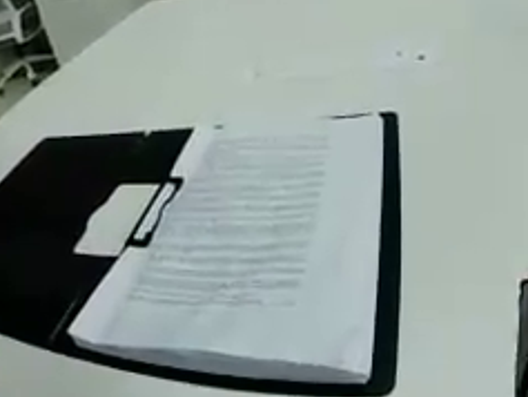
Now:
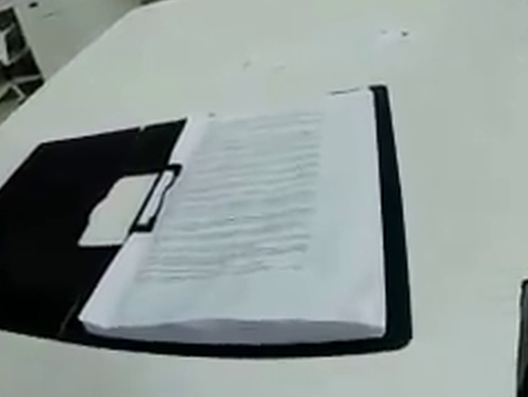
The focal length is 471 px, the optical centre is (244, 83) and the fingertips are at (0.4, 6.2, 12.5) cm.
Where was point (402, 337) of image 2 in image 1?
[385, 385]
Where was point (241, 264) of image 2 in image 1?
[233, 294]
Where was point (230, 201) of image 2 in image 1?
[228, 225]
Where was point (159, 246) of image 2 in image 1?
[153, 265]
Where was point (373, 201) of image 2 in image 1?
[371, 239]
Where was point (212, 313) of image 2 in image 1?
[201, 343]
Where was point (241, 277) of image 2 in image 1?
[233, 308]
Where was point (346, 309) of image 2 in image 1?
[334, 351]
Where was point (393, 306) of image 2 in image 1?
[379, 352]
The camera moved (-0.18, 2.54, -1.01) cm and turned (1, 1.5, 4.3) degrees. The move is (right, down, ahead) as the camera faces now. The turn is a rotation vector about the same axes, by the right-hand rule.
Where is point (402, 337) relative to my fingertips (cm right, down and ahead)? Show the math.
Same point in image 1: (385, 385)
Lens distortion: too large to triangulate
Depth: about 23.4 cm
Right of the camera: about 9.2 cm
Down from the camera: about 14.8 cm
Offset = (right, down, depth) - fingertips = (9.2, 14.8, 23.4) - (0.4, 6.2, 12.5) = (8.8, 8.6, 10.9) cm
Between the fingers? no
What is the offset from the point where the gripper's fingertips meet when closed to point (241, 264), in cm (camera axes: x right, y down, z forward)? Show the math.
Same point in image 1: (233, 294)
Lens distortion: too large to triangulate
Depth: about 31.6 cm
Right of the camera: about -0.2 cm
Down from the camera: about 12.8 cm
Offset = (right, down, depth) - fingertips = (-0.2, 12.8, 31.6) - (0.4, 6.2, 12.5) = (-0.6, 6.6, 19.1) cm
Between the fingers? no
